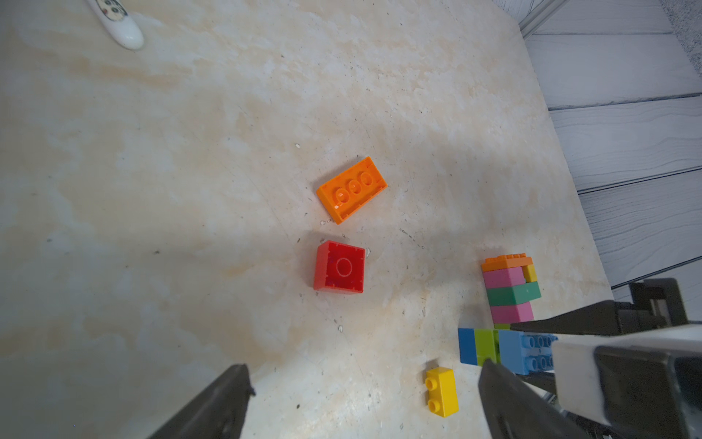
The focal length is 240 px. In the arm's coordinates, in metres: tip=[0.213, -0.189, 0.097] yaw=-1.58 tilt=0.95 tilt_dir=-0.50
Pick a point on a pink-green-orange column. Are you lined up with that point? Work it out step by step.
Pink-green-orange column: at (509, 289)
Spot straight below the gripper: (288, 351)
Error right in the image: about 0.232 m
Error up in the image: about 0.050 m
Image right, in the arm's axes = (cos(yaw), sin(yaw)) = (cos(-1.58), sin(-1.58)) = (-0.009, -1.000)
Image up, in the arm's axes = (-sin(yaw), cos(yaw)) = (1.000, -0.009)
Move = error right * image right + error up * image up = 0.232 * (-0.009, -1.000) + 0.050 * (1.000, -0.009) = (0.048, -0.232) m
New position = tip + move = (0.213, -0.189) + (0.048, -0.232) = (0.261, -0.421) m
Length of the move = sqrt(0.048^2 + (-0.232)^2) = 0.237 m
Lined up (within 0.02 m)? 0.237 >= 0.02, so no
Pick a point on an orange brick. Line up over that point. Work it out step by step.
Orange brick: at (351, 189)
Spot straight below the gripper: (288, 351)
Error right in the image: about 0.039 m
Error up in the image: about 0.117 m
Image right, in the arm's axes = (cos(yaw), sin(yaw)) = (cos(-1.58), sin(-1.58)) = (-0.009, -1.000)
Image up, in the arm's axes = (-sin(yaw), cos(yaw)) = (1.000, -0.009)
Move = error right * image right + error up * image up = 0.039 * (-0.009, -1.000) + 0.117 * (1.000, -0.009) = (0.117, -0.040) m
New position = tip + move = (0.213, -0.189) + (0.117, -0.040) = (0.330, -0.229) m
Length of the move = sqrt(0.117^2 + (-0.040)^2) = 0.124 m
Already lined up (within 0.02 m)? 0.124 >= 0.02, so no
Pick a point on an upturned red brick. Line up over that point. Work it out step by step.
Upturned red brick: at (339, 267)
Spot straight below the gripper: (288, 351)
Error right in the image: about 0.026 m
Error up in the image: about 0.052 m
Image right, in the arm's axes = (cos(yaw), sin(yaw)) = (cos(-1.58), sin(-1.58)) = (-0.009, -1.000)
Image up, in the arm's axes = (-sin(yaw), cos(yaw)) = (1.000, -0.009)
Move = error right * image right + error up * image up = 0.026 * (-0.009, -1.000) + 0.052 * (1.000, -0.009) = (0.052, -0.026) m
New position = tip + move = (0.213, -0.189) + (0.052, -0.026) = (0.265, -0.215) m
Length of the move = sqrt(0.052^2 + (-0.026)^2) = 0.058 m
Already lined up (within 0.02 m)? 0.058 >= 0.02, so no
